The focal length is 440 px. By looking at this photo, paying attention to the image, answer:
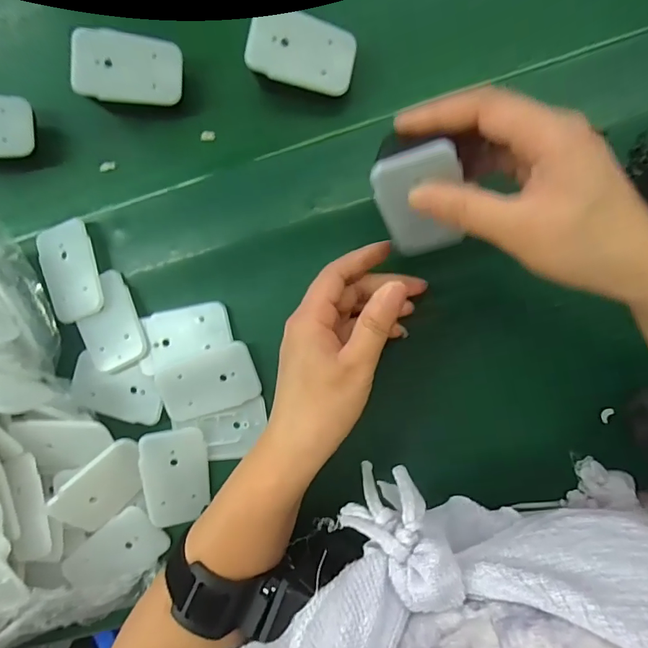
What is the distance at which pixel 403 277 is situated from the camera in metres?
0.285

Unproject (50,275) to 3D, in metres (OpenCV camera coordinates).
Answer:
(-0.194, -0.034, 0.316)

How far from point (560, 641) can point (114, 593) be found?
270mm

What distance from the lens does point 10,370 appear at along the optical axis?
28.1 centimetres

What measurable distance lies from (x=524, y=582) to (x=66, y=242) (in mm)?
333

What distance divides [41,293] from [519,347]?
1.090ft

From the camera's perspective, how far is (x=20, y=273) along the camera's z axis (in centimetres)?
30.3

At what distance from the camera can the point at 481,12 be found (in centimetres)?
63.9

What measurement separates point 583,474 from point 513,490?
0.048m

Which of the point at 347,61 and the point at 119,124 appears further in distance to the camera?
the point at 119,124

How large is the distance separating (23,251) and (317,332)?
0.215m

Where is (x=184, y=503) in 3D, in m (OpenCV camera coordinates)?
(-0.100, 0.129, 0.319)

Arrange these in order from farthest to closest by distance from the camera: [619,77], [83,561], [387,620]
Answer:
1. [619,77]
2. [83,561]
3. [387,620]

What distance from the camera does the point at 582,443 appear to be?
30.5 cm

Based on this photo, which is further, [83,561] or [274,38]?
[83,561]

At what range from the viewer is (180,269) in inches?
12.59

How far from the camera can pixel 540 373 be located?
12.00 inches

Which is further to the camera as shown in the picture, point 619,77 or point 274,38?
point 619,77

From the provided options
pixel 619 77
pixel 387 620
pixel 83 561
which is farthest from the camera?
pixel 619 77

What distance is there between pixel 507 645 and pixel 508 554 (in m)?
0.036

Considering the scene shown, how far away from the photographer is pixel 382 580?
0.181 meters

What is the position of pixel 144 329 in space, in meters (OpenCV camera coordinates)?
(-0.127, 0.004, 0.314)

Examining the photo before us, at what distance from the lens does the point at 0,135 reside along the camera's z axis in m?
0.301
